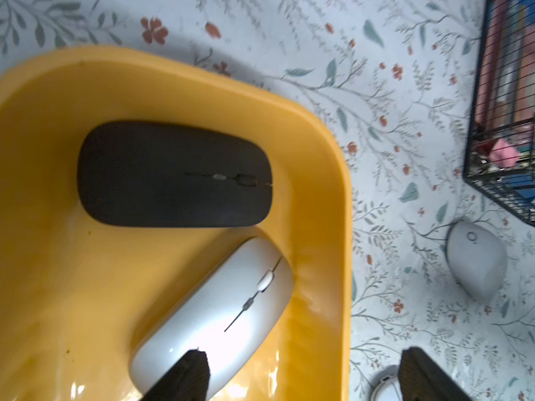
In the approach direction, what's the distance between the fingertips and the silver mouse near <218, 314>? The silver mouse near <218, 314> is 5.0 centimeters ahead.
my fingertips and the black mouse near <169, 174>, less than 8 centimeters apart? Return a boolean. false
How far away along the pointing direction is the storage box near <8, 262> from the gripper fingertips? 2.3 centimeters more.
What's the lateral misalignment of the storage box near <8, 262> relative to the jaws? About 11.8 centimeters to the left.
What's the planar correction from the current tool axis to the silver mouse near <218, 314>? The gripper should go 4.8 centimeters to the left and 3.2 centimeters down.
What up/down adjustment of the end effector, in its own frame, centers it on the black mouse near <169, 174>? For the arm to point straight at the black mouse near <169, 174>, its up/down shift in the end effector's frame is 4.0 centimeters up.
